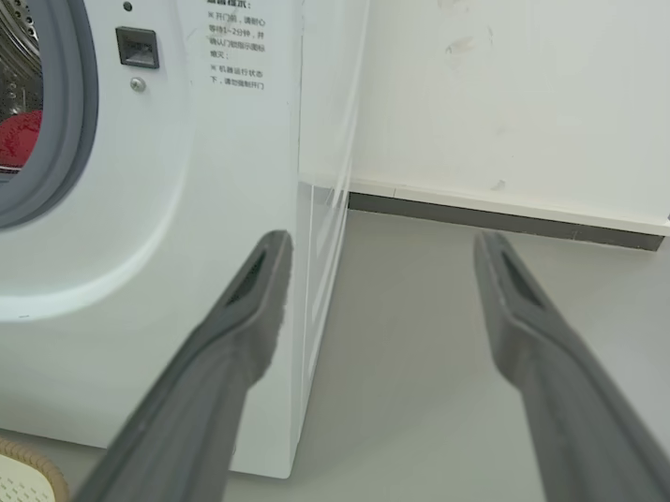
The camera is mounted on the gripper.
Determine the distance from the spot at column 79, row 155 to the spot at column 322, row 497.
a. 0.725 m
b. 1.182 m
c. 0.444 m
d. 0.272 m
c
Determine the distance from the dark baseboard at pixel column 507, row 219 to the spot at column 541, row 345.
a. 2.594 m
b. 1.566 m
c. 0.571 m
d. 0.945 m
d
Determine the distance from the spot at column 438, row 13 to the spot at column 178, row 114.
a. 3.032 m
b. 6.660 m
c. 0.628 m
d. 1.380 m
c
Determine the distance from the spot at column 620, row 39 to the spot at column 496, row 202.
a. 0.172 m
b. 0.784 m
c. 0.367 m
c
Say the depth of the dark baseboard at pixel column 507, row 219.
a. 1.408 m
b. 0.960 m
b
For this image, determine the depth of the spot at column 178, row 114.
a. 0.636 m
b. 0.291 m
b
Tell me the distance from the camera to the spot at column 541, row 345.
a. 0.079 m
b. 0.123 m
a
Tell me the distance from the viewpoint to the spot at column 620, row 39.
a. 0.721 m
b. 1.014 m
a
